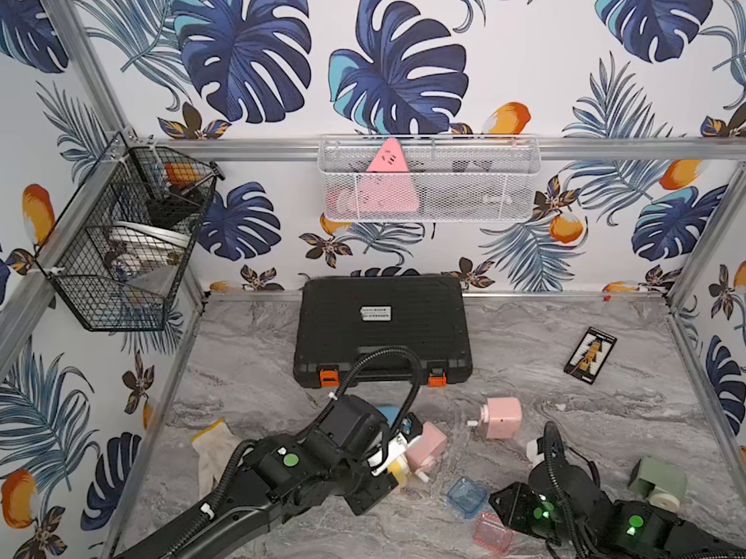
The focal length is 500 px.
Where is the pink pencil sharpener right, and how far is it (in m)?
(502, 418), 0.938 m
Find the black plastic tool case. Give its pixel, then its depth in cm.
(415, 325), 107.8 cm
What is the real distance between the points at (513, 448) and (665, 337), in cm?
48.8
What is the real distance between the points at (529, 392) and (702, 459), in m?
0.35
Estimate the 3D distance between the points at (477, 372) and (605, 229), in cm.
43.4
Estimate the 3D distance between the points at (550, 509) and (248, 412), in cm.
65.9
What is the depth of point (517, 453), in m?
0.98
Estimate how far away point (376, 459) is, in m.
0.69
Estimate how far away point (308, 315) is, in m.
1.11
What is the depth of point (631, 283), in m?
1.28
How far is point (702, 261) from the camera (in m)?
1.15
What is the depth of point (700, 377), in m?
1.14
